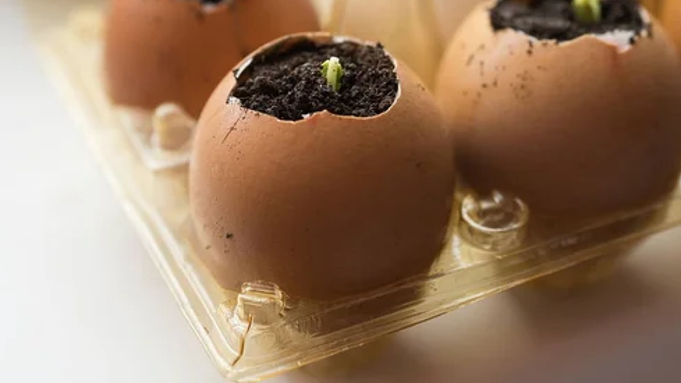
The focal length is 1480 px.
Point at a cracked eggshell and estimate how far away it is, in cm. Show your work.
Pixel: (321, 192)
Endpoints: (192, 201), (454, 181)
Size in the image = sqrt((454 - 192)**2 + (201 - 181)**2) = 263 px
Actual size ~ 4.4 cm
Distance from the camera = focal length * actual size / size in the image = 1480 * 4.4 / 263 = 24.8 cm
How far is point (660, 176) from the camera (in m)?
0.27
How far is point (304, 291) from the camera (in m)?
0.25
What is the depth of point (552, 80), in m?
0.26
